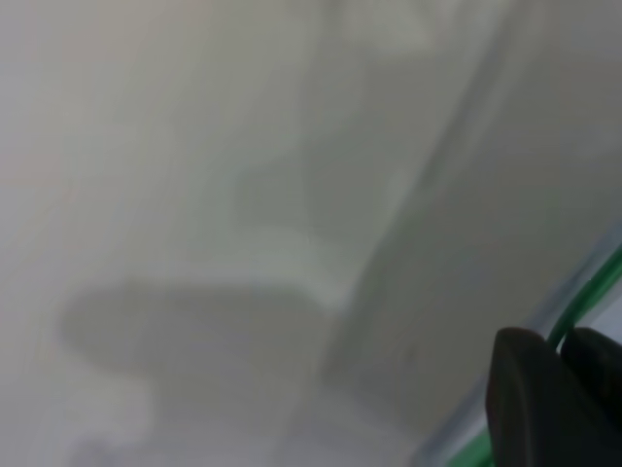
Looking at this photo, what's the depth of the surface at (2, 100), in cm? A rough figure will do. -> 18 centimetres
